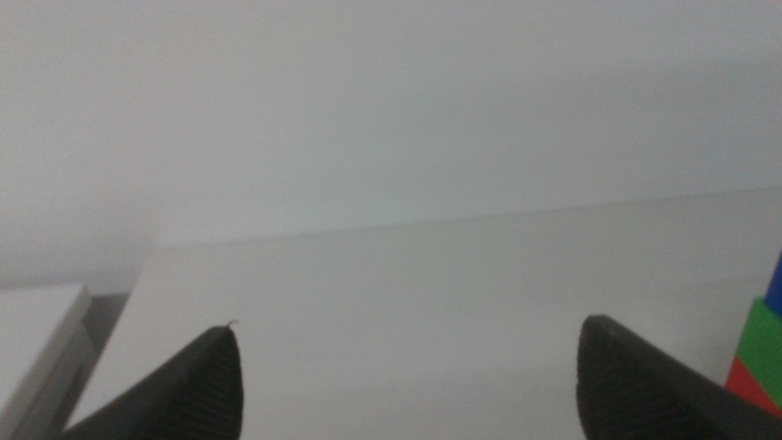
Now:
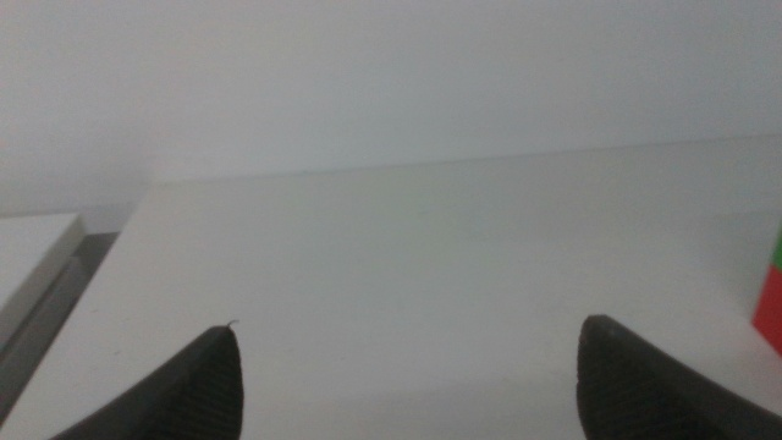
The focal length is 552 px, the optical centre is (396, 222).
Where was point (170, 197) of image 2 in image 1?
[172, 263]
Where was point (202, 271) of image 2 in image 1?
hidden
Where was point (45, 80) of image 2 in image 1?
[51, 155]
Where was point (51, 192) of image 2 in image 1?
[56, 257]
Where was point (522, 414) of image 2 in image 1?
out of view
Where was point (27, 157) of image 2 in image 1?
[33, 225]
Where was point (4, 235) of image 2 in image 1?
[13, 307]
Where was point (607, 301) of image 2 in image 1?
hidden
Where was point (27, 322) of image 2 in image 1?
[38, 400]
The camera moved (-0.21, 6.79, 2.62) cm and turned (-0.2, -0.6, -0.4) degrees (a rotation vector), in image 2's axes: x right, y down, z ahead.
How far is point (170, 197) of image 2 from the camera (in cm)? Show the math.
In image 1: (172, 263)
Lens distortion: small
With the camera's turn undone = (172, 263) rotated by (0.2, 0.6, 0.4) degrees = (178, 259)
Disparity in y = 259 - 197 = 62 px
Pixels from centre = 259 - 222 = 37 px
Depth = (focal length * move down - pixels from centre * move ahead) / disparity = (552 * 6.79 - 37 * 2.62) / 62 = (3748.08 - 96.94) / 62 = 3651.14 / 62 = 58.9 cm
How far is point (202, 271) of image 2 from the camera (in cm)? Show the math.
In image 1: hidden, so can't triangulate
Depth by eye ~ 45.7 cm
